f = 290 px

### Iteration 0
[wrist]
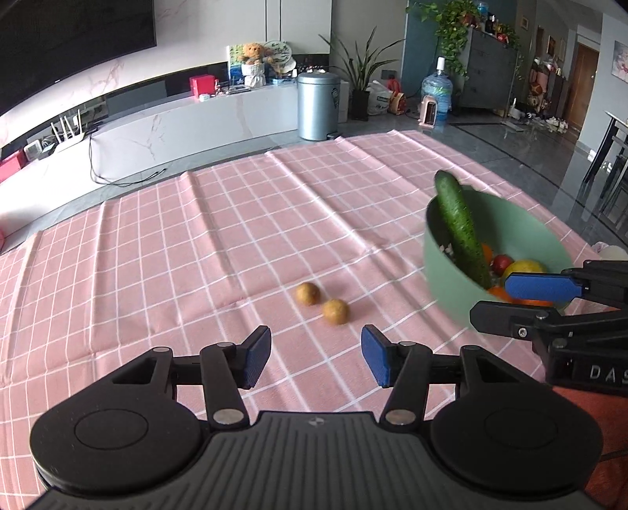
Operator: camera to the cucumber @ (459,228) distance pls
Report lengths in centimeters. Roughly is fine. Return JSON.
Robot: {"result_cm": 29}

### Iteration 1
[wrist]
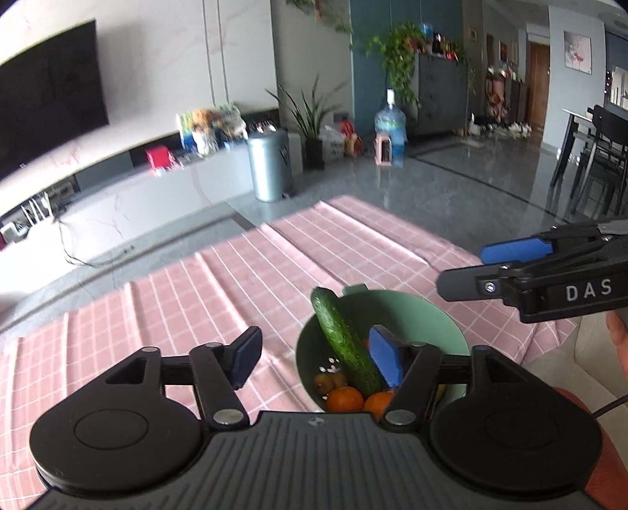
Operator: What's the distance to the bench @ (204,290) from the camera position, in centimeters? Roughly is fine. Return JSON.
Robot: {"result_cm": 52}
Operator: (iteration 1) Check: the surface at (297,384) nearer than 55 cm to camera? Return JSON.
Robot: {"result": true}
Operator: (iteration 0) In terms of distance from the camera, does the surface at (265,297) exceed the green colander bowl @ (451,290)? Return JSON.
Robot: {"result": true}
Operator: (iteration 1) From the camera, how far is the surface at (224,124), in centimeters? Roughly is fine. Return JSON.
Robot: {"result_cm": 173}
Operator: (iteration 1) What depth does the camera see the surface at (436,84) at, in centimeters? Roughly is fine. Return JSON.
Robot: {"result_cm": 241}
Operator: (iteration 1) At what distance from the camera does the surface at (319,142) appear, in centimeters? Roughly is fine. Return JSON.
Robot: {"result_cm": 208}
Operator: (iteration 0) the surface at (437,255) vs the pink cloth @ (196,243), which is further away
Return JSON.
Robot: {"result": "pink cloth @ (196,243)"}
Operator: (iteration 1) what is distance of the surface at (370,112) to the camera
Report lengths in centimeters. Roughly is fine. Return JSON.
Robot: {"result_cm": 250}
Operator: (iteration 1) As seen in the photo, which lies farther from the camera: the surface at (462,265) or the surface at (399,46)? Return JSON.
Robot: {"result": "surface at (399,46)"}
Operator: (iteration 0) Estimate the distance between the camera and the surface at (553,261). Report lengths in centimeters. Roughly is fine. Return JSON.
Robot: {"result_cm": 28}
